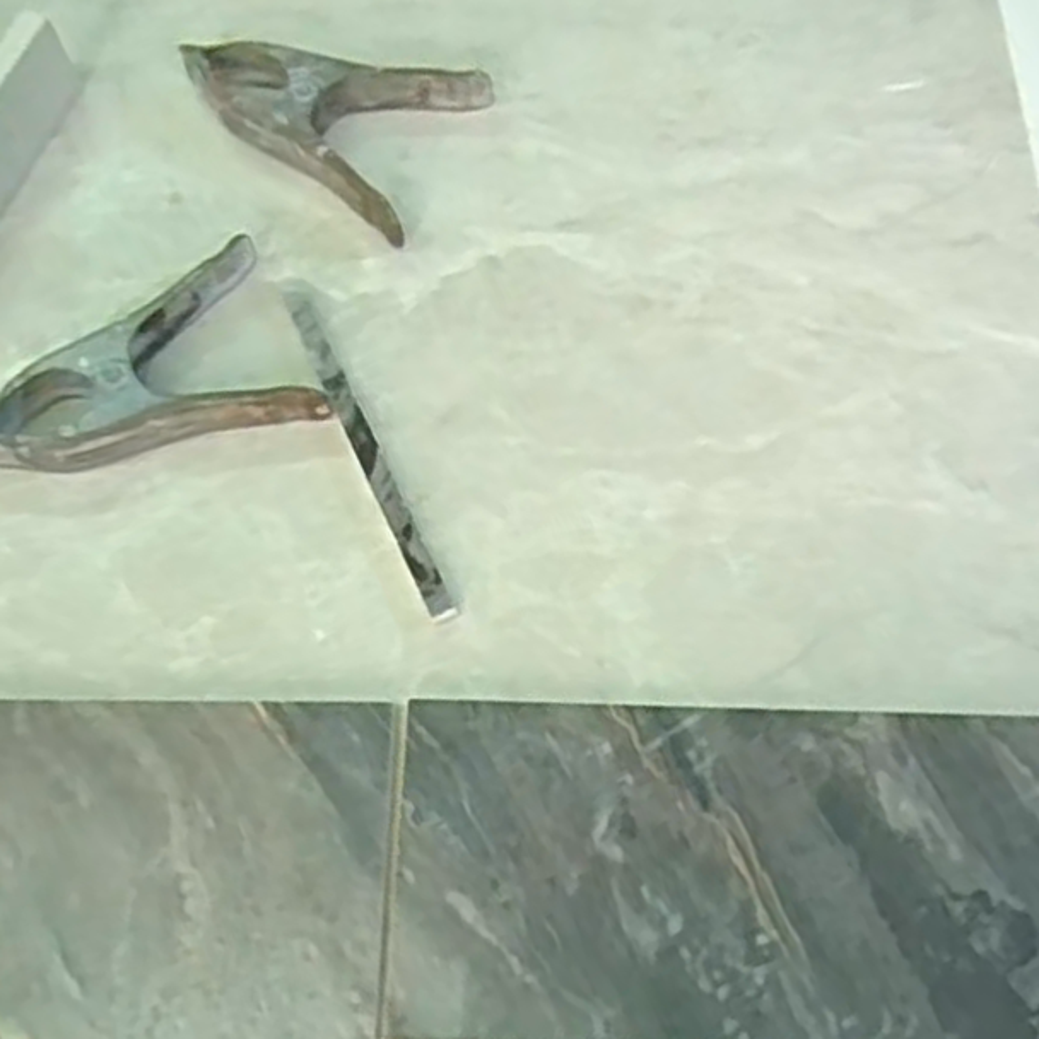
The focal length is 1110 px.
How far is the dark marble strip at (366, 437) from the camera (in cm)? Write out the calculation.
Opposite edges: (290, 284), (444, 616)
Real size: about 17.4 cm
Size in pixels = sqrt((444 - 290)^2 + (616 - 284)^2) = 366 px
Depth = focal length * real size / size in pixels = 1110 * 17.4 / 366 = 52.8 cm
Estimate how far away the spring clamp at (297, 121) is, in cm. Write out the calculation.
Opposite edges: (179, 49), (492, 102)
Real size: about 17.1 cm
Size in pixels = sqrt((492 - 179)^2 + (102 - 49)^2) = 317 px
Depth = focal length * real size / size in pixels = 1110 * 17.1 / 317 = 59.9 cm
